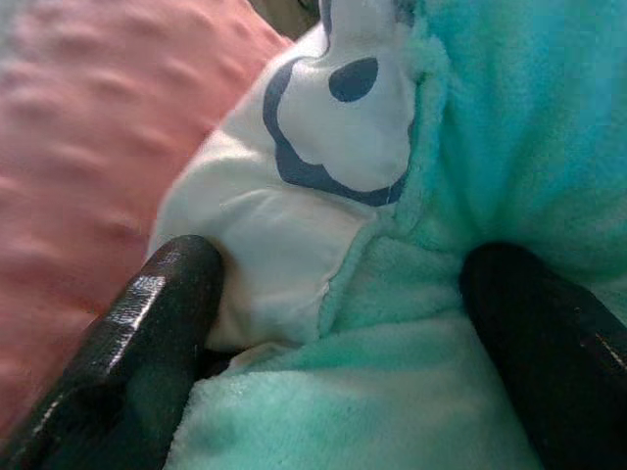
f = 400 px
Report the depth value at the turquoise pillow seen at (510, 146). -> 0.079 m.
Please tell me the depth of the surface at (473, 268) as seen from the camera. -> 0.090 m.
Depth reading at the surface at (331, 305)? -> 0.085 m.
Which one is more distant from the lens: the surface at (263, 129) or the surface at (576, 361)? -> The surface at (263, 129).
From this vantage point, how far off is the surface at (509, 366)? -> 0.081 m.
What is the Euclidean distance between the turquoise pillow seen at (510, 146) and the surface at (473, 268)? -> 0.028 m.
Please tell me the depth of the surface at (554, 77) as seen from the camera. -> 0.072 m.
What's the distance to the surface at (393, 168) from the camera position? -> 0.084 m.
